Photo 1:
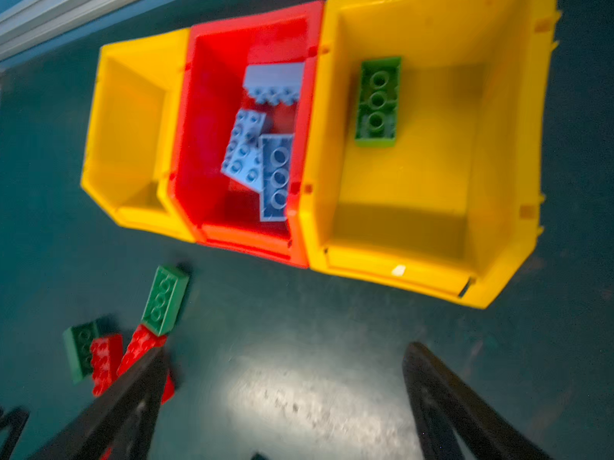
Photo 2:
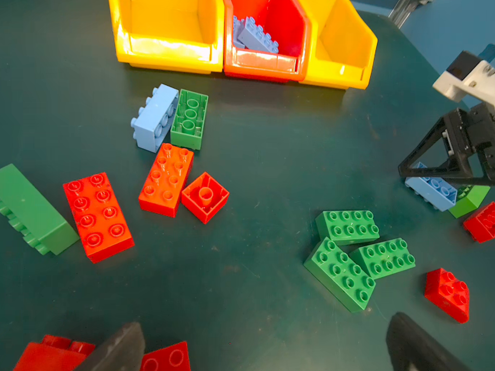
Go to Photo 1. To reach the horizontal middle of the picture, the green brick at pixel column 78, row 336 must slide right.
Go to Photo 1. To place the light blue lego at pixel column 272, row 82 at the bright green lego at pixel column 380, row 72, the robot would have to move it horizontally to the right in the image.
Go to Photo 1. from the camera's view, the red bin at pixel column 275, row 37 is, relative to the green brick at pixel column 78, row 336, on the right.
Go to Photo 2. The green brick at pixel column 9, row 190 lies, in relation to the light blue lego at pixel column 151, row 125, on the left side of it in the image.
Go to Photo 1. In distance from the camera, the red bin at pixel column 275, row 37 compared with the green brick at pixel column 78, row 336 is closer.
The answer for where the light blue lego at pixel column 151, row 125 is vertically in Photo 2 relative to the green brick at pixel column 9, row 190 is up.
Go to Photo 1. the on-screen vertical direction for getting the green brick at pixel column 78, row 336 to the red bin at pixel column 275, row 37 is up
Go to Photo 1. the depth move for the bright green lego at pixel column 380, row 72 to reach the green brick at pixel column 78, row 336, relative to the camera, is farther
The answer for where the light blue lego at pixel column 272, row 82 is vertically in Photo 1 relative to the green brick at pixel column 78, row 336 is up.
